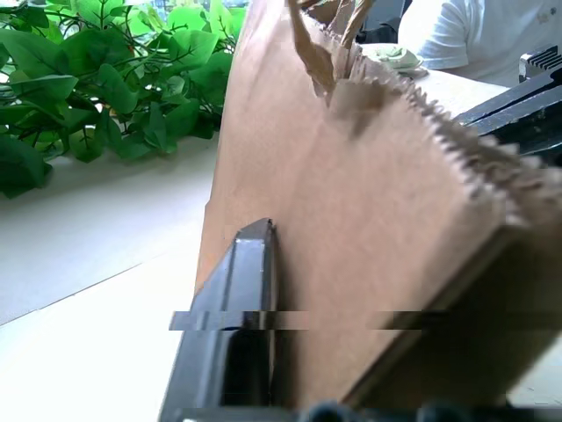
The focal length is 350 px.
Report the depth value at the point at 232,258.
about 8.0 cm
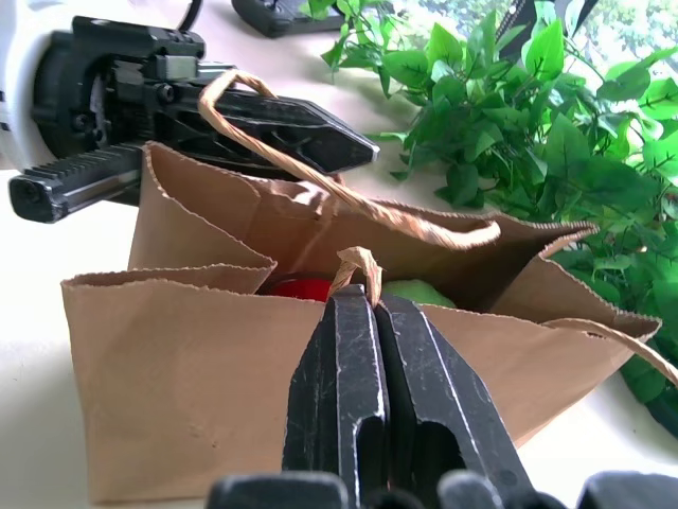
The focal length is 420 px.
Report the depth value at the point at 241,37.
about 54.8 cm
